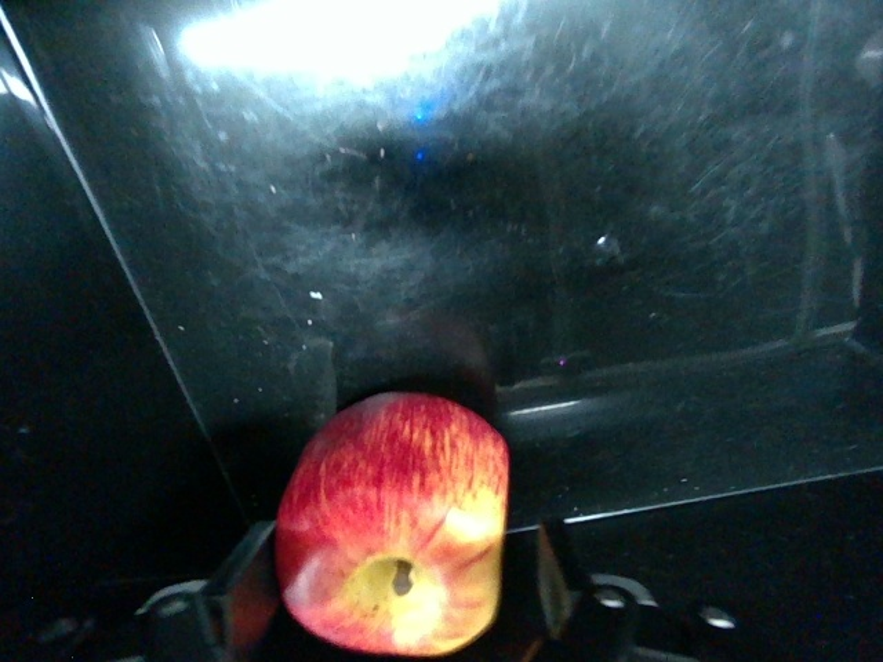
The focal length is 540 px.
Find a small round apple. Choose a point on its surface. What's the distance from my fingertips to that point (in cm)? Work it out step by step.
Where the fingertips would meet: at (412, 539), depth: about 16.4 cm
Small round apple: at (392, 541), depth: about 13.5 cm
Forward = object depth - fingertip depth = 13.5 - 16.4 = -2.9 cm
Right of the fingertips: about -0.3 cm
Down from the fingertips: about -1.1 cm
Total distance = sqrt(forward^2 + right^2 + down^2) = sqrt((-2.9)^2 + (-0.3)^2 + (-1.1)^2) = 3.1 cm
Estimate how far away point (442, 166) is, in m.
0.157
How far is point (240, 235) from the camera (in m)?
0.165
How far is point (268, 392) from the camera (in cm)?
18.8
